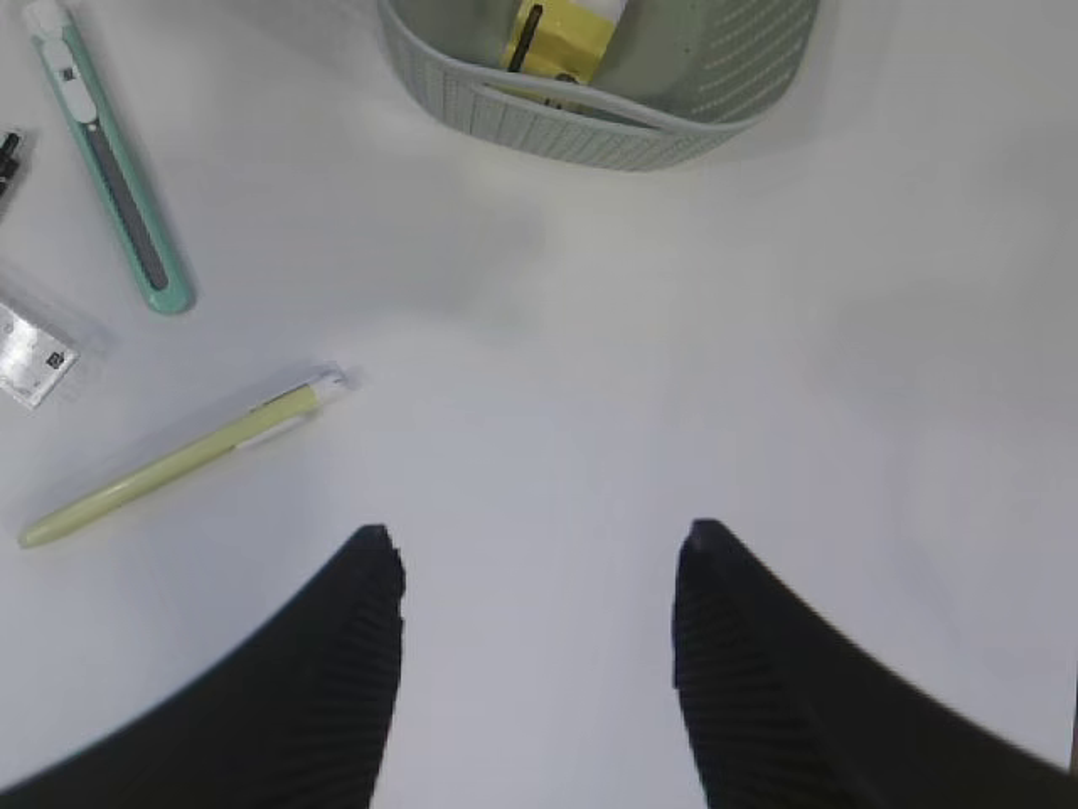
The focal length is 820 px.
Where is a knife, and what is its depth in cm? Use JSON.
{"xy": [110, 169], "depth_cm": 31.9}
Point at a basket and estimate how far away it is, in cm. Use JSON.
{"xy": [590, 127], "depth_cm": 28.2}
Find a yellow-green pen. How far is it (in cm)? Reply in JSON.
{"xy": [187, 457], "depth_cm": 31.2}
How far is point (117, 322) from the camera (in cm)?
32.2
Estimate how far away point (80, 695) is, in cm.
31.1
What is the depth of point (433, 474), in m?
0.338
